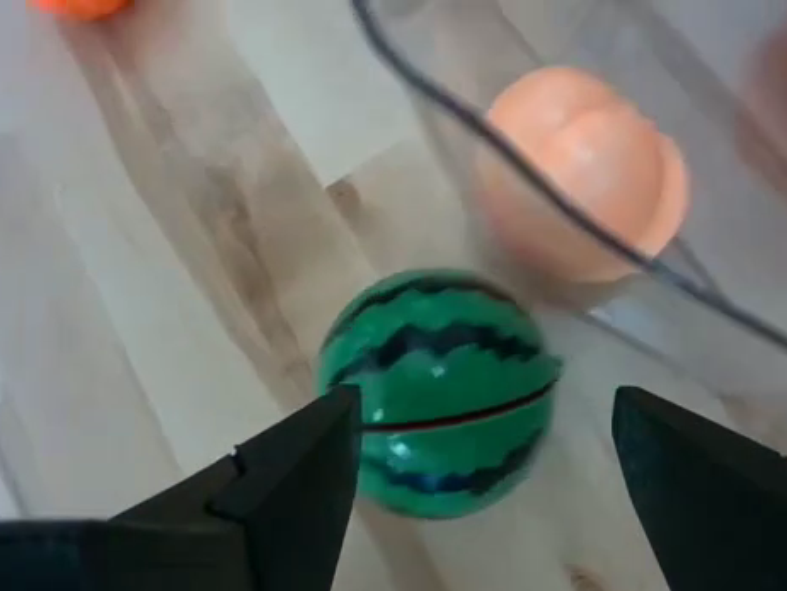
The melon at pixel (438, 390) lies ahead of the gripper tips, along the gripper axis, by 9 mm.
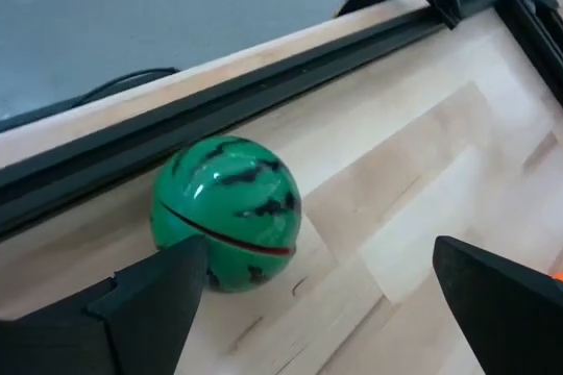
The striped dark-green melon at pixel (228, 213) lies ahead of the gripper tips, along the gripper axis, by 9 mm.
